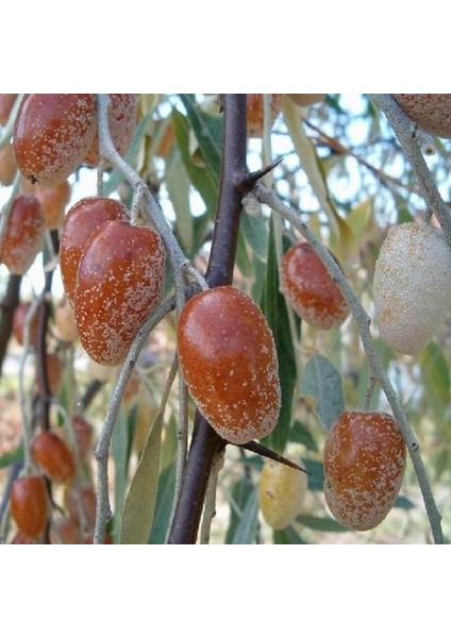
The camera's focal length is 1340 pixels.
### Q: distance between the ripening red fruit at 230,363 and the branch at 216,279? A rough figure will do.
1 in.

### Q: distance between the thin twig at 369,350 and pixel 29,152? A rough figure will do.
2 in.

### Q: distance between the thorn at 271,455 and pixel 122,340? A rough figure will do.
1 in.

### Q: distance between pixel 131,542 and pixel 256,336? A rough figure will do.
2 in.

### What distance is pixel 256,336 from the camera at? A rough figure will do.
6 in.

